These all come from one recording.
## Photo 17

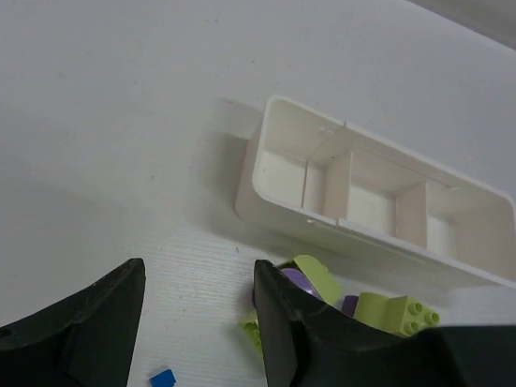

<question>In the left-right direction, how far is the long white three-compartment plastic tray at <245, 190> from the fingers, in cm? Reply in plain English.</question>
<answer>The left/right displacement of the long white three-compartment plastic tray at <245, 190> relative to the tool tip is 2.7 cm to the right.</answer>
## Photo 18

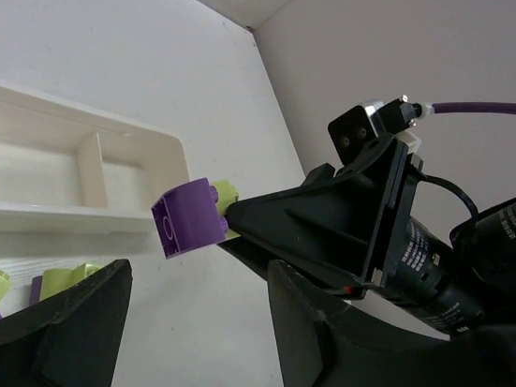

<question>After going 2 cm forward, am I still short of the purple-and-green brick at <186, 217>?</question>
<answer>yes</answer>
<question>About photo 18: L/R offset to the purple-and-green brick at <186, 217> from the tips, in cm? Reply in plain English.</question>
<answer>To line the gripper up with the purple-and-green brick at <186, 217>, it needs to move 0.9 cm to the left.</answer>
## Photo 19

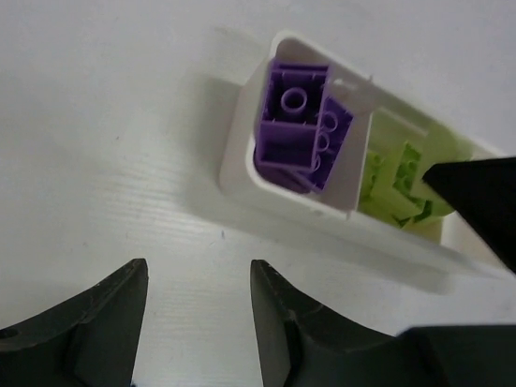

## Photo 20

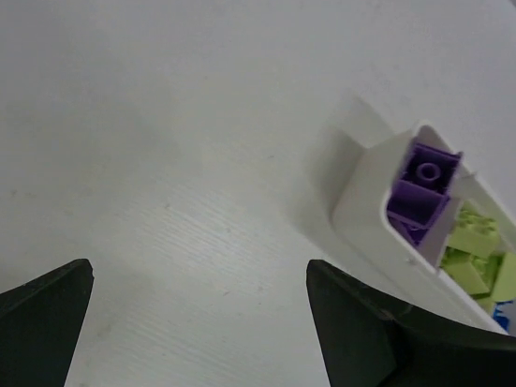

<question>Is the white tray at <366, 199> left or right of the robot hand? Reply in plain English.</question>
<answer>Horizontally, the white tray at <366, 199> is offset from the gripper to the right.</answer>
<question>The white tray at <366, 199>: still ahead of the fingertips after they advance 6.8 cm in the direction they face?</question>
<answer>yes</answer>
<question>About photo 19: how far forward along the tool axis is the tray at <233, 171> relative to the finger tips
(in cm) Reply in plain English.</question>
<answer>Looking down the gripper's axis, the fingertips are behind the tray at <233, 171> by 8.4 cm.</answer>
